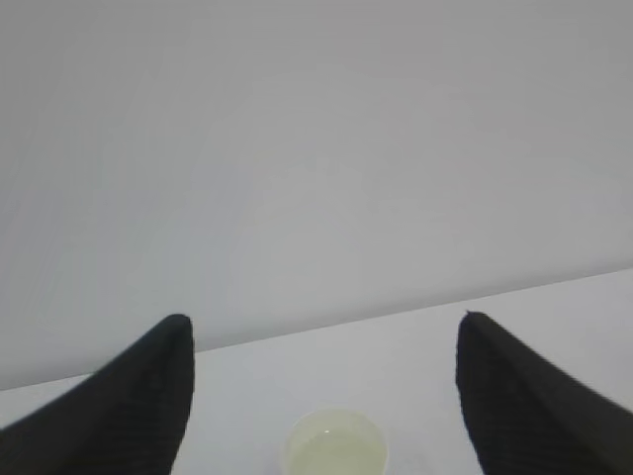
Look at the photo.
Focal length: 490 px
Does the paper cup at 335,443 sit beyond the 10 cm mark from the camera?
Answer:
yes
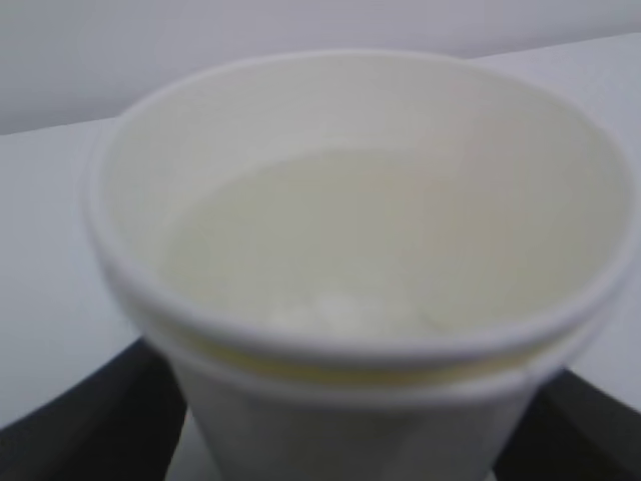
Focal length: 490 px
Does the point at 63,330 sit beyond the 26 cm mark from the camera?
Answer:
no
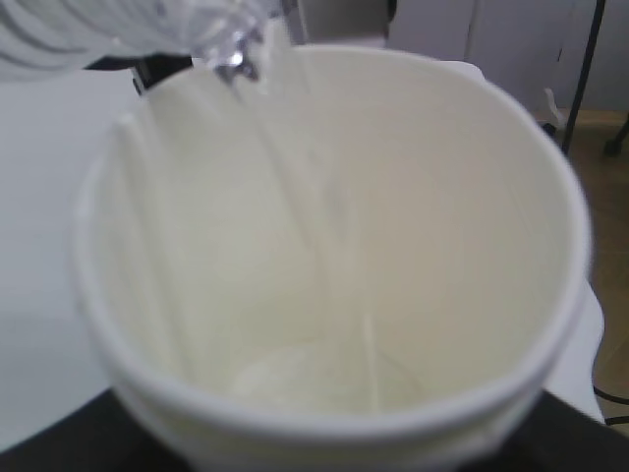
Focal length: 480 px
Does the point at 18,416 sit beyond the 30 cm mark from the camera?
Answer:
no
